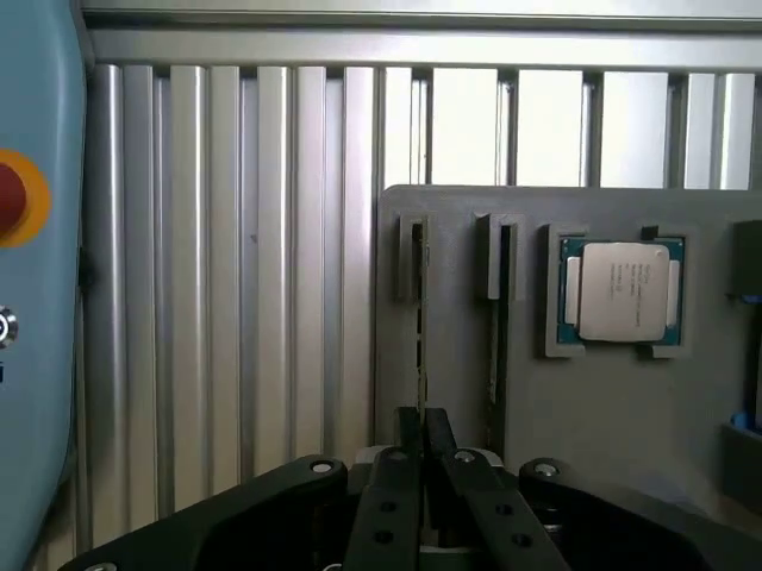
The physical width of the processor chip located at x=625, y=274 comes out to 4 cm.
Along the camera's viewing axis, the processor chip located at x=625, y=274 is 20 cm out.
